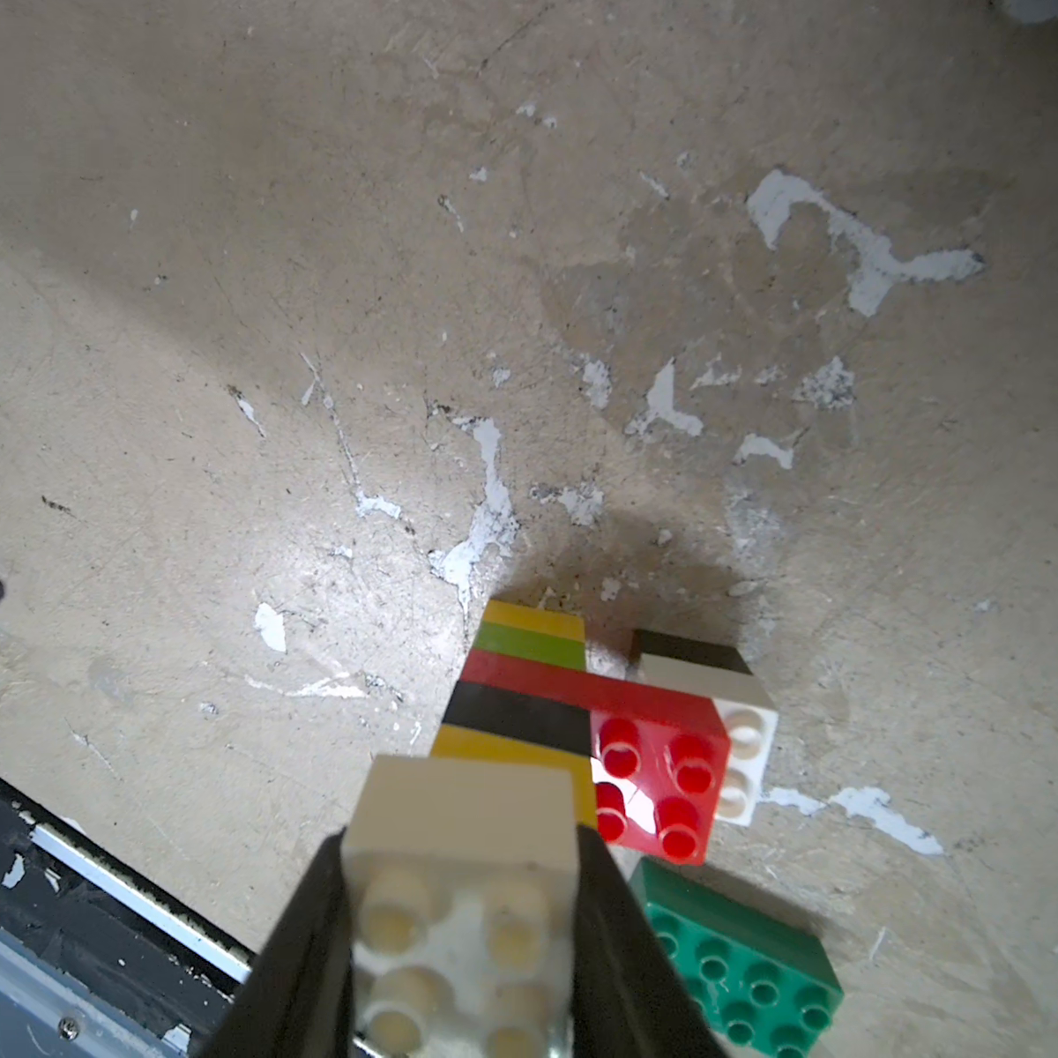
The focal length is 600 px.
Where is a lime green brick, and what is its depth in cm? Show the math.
Position in the image: (558, 651)
Edge pixels: (477, 634), (584, 656)
Size in the image = √((584 − 477)² + (656 − 634)²) = 109 px
Actual size ≈ 3.0 cm
Distance from the camera = focal length × actual size / size in the image = 600 × 3.0 / 109 = 16.5 cm
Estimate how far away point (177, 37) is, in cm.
18.2
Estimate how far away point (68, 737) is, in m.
0.244
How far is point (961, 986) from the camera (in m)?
0.194
